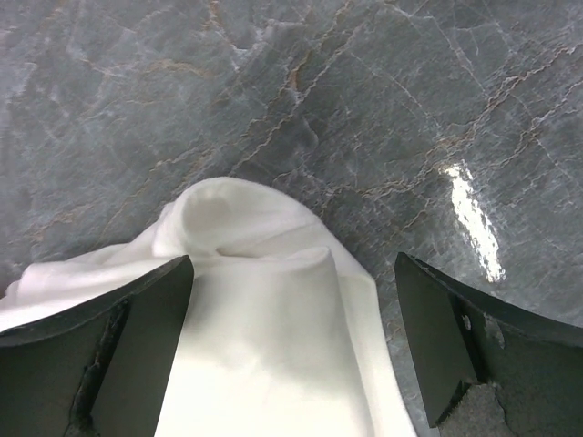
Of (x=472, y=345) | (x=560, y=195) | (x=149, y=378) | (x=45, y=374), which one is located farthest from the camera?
(x=560, y=195)

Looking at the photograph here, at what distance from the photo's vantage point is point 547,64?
136 mm

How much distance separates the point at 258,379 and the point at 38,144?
0.555ft

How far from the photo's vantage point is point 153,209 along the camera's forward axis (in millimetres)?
184

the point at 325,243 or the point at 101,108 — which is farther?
the point at 101,108

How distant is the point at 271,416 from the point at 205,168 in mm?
116

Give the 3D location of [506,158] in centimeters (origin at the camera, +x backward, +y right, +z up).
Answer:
(-14.6, 8.6, 2.5)

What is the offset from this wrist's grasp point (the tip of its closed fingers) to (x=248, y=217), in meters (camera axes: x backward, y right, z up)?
(-0.007, -0.019, 0.020)

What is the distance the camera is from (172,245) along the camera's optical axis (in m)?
0.15

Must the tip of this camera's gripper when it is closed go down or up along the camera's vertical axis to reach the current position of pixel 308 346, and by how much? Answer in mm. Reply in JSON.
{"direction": "down", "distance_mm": 34}

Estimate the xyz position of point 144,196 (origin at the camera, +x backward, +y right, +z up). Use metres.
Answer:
(-0.183, -0.078, 0.012)

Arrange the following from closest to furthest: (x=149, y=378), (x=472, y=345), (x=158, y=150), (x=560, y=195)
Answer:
(x=472, y=345) → (x=149, y=378) → (x=560, y=195) → (x=158, y=150)

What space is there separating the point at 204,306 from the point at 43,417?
0.08 meters

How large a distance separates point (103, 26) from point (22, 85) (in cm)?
5.8

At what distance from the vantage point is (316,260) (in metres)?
0.15

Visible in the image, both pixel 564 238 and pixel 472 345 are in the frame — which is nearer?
pixel 472 345

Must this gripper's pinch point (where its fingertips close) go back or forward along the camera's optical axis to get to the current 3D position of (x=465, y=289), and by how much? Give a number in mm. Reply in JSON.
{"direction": "back", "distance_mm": 47}

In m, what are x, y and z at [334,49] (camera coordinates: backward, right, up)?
(-0.151, 0.016, 0.073)

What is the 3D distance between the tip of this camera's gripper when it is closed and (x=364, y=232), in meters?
0.04

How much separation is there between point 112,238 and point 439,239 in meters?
0.17

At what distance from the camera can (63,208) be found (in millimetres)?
195

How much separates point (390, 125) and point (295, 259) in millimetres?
70

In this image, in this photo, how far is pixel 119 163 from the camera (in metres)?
0.18

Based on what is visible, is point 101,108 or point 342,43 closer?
point 342,43

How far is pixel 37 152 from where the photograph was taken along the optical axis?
192mm

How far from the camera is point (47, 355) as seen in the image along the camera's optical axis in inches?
2.51

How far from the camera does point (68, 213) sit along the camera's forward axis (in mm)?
195
